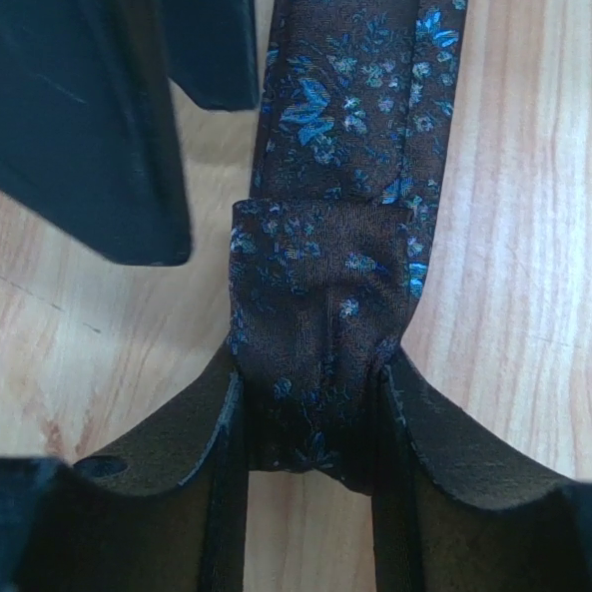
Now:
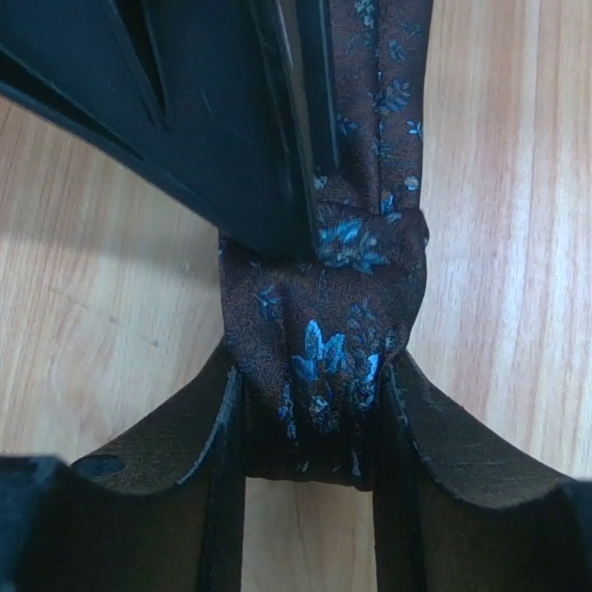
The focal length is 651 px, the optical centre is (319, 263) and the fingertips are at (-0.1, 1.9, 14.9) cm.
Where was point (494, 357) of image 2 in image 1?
[430, 349]
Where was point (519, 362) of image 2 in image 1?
[455, 354]
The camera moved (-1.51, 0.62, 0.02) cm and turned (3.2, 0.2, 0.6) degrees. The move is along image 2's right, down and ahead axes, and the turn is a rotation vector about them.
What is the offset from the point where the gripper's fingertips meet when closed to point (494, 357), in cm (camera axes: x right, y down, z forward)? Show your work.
In image 1: (430, 349)
Lens distortion: small
With the camera's turn undone = (430, 349) rotated by (-3.2, -0.2, -0.6) degrees = (430, 385)
Parallax in x = 430 - 494 = -64 px
Pixels from centre = 430 - 319 = 111 px
Depth = (focal length × move right - pixels from centre × move ahead) / parallax = (651 × (-1.51) - 111 × 0.02) / (-64) = (-983.01 - 2.22) / (-64) = -985.23 / (-64) = 15.4 cm
Right of the camera = (x - centre x) × depth / focal length = (494 - 319) × 15.4 / 651 = 4.1 cm
Down from the camera = (y - centre y) × depth / focal length = (357 - 263) × 15.4 / 651 = 2.2 cm
From the fingertips = (right, down, depth) - fingertips = (4.1, 2.2, 15.4) - (-0.1, 1.9, 14.9) = (4.2, 0.3, 0.5) cm
Would the fingertips close on that exact spot? maybe
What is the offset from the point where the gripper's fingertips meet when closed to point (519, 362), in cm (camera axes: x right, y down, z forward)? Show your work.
In image 1: (455, 354)
Lens distortion: small
With the camera's turn undone = (455, 354) rotated by (-3.2, -0.2, -0.6) degrees = (455, 390)
Parallax in x = 455 - 519 = -64 px
Pixels from centre = 455 - 319 = 136 px
Depth = (focal length × move right - pixels from centre × move ahead) / parallax = (651 × (-1.51) - 136 × 0.02) / (-64) = (-983.01 - 2.72) / (-64) = -985.73 / (-64) = 15.4 cm
Right of the camera = (x - centre x) × depth / focal length = (519 - 319) × 15.4 / 651 = 4.7 cm
Down from the camera = (y - centre y) × depth / focal length = (362 - 263) × 15.4 / 651 = 2.3 cm
From the fingertips = (right, down, depth) - fingertips = (4.7, 2.3, 15.4) - (-0.1, 1.9, 14.9) = (4.8, 0.4, 0.5) cm
Would the fingertips close on that exact spot? maybe
